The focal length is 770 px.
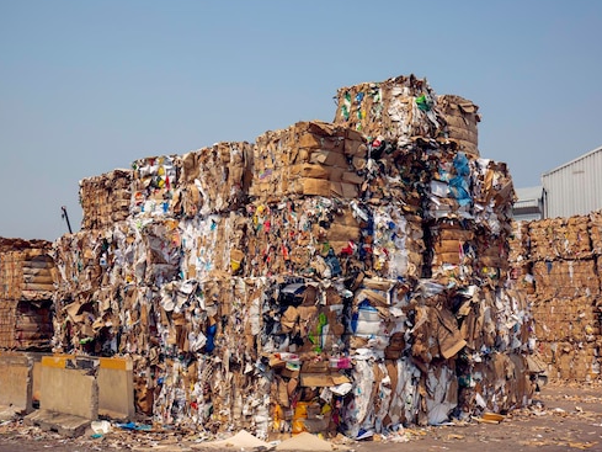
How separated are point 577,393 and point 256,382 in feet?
25.0

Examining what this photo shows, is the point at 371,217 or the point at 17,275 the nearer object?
the point at 371,217

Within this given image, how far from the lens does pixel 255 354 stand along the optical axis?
28.6 feet

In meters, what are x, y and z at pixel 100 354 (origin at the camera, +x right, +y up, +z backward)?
(-3.02, -1.93, -11.62)

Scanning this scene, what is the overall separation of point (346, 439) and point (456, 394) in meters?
2.11

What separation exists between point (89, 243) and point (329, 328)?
16.5 feet

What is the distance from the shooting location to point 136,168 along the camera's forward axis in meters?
11.5

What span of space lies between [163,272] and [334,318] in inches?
116

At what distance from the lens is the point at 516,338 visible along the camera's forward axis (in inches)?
444

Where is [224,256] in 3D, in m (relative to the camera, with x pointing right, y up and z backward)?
(-0.98, -0.39, -9.88)

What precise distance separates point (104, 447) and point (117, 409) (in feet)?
4.73

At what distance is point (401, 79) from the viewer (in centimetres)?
1024

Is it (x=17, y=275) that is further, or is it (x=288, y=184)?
(x=17, y=275)

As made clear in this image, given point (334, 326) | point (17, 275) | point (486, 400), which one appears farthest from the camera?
point (17, 275)

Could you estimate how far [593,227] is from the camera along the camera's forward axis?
15206 millimetres

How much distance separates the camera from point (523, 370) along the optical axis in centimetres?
1131

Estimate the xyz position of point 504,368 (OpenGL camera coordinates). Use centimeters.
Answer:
(285, -201, -1076)

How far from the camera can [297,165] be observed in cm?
910

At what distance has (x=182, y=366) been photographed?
997 centimetres

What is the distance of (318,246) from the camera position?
8.82m

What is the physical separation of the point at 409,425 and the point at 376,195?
287cm

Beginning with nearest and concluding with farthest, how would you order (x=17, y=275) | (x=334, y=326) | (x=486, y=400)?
(x=334, y=326) < (x=486, y=400) < (x=17, y=275)
